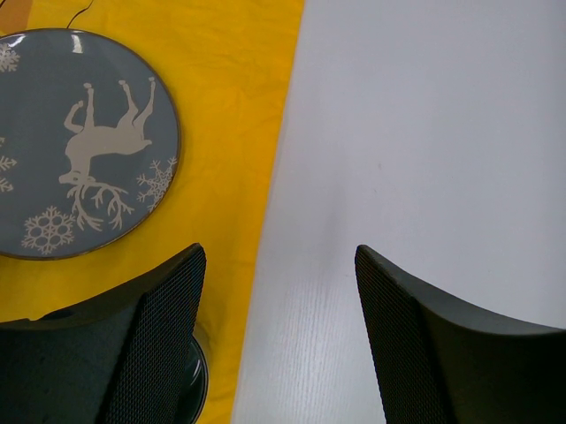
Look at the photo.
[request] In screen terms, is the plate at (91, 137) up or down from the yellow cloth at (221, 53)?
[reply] down
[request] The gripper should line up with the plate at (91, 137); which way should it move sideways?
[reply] left
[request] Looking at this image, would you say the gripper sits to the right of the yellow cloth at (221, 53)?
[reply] Yes.
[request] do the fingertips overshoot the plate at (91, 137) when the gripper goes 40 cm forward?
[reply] Yes.
